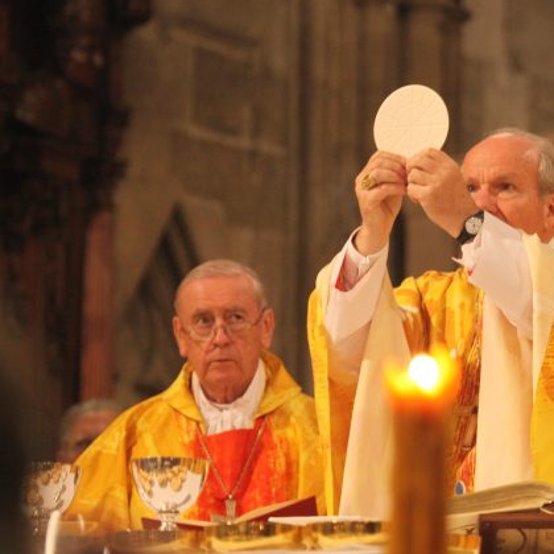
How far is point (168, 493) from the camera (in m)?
8.49
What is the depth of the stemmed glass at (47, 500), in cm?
858.9
